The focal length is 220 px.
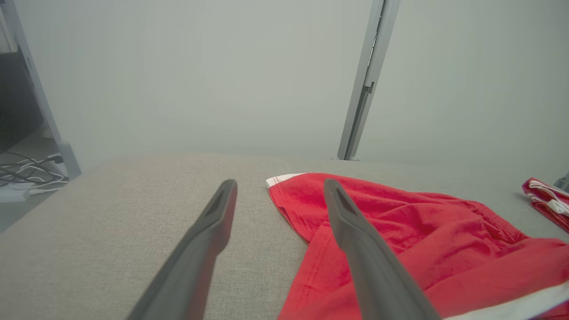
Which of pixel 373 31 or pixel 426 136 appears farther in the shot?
pixel 426 136

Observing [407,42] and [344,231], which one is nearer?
[344,231]

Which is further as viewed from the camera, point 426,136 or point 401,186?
point 426,136

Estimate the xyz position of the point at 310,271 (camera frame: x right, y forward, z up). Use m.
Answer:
(0.027, 0.210, -0.113)

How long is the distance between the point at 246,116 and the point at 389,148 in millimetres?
508

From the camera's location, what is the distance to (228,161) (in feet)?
1.392

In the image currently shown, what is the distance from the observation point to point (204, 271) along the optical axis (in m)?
0.066

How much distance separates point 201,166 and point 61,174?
113.3cm

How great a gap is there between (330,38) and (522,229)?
566 millimetres

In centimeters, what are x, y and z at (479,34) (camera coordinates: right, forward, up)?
(56.8, 60.1, 34.6)

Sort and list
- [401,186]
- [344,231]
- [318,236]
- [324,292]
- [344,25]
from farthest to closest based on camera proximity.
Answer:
1. [344,25]
2. [401,186]
3. [318,236]
4. [324,292]
5. [344,231]

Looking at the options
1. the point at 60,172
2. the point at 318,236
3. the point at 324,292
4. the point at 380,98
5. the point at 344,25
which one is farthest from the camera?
the point at 60,172

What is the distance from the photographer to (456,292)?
18.0 centimetres

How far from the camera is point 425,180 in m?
0.410

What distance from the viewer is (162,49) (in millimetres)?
595

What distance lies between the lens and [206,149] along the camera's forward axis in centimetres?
74.0

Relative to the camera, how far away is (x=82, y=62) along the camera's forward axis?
1.966 feet

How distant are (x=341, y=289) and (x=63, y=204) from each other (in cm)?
37.4

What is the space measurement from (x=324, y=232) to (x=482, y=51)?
0.777 meters

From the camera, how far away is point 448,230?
0.683 ft

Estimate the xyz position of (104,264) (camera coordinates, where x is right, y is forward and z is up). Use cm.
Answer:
(-18.0, 21.5, -11.2)

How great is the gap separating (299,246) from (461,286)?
0.151 meters

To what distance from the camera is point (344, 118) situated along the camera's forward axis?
70.6cm
